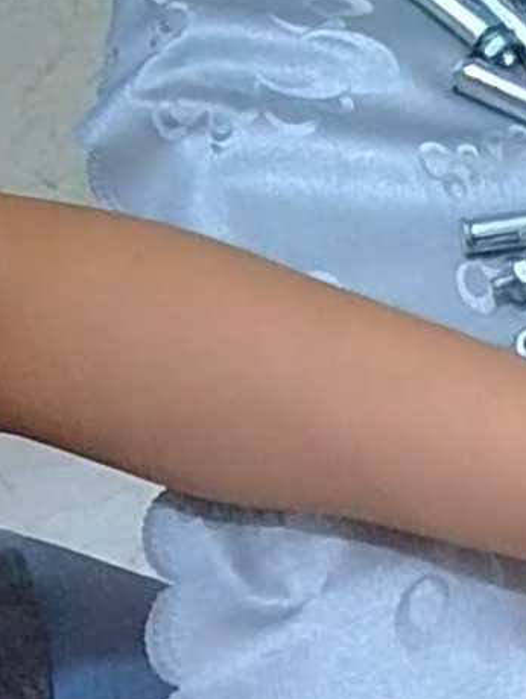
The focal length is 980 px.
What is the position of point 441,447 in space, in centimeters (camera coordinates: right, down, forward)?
(4.4, 2.5, 24.3)

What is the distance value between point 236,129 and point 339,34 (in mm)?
58

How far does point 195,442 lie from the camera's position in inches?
10.77

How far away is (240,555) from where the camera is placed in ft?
0.992

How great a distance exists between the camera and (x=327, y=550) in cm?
29.4

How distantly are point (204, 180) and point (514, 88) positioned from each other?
11.5 centimetres

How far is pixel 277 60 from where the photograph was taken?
36.7 centimetres

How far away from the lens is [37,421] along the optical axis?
296mm

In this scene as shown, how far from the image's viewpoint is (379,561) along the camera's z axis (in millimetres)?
293

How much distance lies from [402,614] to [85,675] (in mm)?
252

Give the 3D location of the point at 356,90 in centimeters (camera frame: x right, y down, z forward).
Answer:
(3.4, -9.5, 36.5)

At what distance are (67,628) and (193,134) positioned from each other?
0.856 ft

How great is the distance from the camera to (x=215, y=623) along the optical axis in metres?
0.293

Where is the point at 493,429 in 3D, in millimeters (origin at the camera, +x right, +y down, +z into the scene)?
(56, 20, 239)

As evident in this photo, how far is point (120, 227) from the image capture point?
294mm

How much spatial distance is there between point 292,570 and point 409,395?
0.076m

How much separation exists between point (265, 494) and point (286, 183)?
0.118 metres

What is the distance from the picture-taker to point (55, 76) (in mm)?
1345
